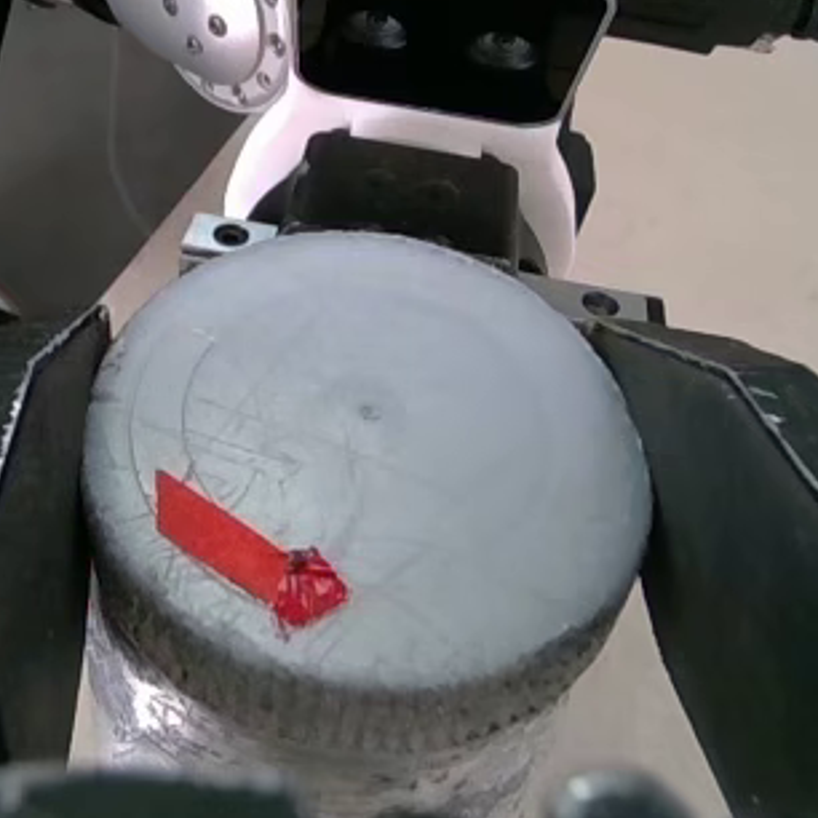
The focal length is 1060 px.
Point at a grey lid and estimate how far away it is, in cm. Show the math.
Pixel: (364, 391)
Edge pixels: (86, 490), (648, 490)
Apparent size = 648 - 86 = 562 px
Physical size: about 4.5 cm
Depth = focal length * physical size / apparent size = 1060 * 4.5 / 562 = 8.5 cm
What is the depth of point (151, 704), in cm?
8.1
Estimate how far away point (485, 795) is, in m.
0.08
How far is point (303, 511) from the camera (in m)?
0.08
